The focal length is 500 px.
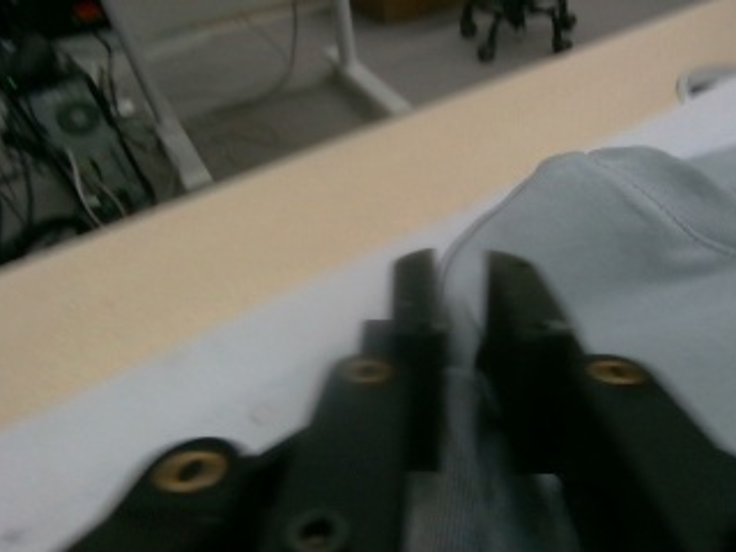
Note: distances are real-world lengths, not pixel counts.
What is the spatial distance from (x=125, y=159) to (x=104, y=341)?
124.4 cm

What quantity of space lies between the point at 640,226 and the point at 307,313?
0.297 feet

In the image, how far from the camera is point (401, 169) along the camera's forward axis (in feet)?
0.690

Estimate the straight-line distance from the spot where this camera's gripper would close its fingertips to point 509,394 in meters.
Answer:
0.034

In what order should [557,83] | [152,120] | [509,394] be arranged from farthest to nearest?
[152,120]
[557,83]
[509,394]

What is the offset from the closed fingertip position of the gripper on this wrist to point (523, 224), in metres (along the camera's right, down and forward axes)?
(0.022, -0.022, 0.018)

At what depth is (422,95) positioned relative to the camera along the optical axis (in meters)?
1.555

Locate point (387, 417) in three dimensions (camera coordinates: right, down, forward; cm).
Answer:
(0.3, 1.8, 6.2)

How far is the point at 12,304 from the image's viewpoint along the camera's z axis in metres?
0.182

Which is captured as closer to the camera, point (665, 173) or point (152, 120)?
point (665, 173)

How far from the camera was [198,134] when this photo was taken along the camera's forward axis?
60.13 inches

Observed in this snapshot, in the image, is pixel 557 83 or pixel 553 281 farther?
pixel 557 83

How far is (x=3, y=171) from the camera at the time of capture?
4.518 feet

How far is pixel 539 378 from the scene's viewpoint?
7.4 cm

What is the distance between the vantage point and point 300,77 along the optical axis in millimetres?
1711

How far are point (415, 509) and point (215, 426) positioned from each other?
0.197 feet

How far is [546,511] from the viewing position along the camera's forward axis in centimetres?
7.7

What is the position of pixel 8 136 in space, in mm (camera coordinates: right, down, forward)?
(-763, -297, 1127)

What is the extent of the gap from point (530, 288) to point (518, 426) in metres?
0.024

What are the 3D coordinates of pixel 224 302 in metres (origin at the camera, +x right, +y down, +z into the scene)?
(-0.046, 0.009, 0.167)

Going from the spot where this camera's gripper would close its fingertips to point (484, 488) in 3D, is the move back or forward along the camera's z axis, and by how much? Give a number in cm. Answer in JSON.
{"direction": "back", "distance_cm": 3.1}

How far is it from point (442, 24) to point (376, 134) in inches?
75.49

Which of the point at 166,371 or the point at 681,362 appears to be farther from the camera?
the point at 166,371

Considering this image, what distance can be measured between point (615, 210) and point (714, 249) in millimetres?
25

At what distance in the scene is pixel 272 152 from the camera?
1.423 metres

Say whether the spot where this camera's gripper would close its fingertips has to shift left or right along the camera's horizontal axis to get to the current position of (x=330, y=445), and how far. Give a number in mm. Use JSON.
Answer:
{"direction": "left", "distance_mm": 24}

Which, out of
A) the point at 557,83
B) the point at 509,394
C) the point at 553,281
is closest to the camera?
the point at 509,394
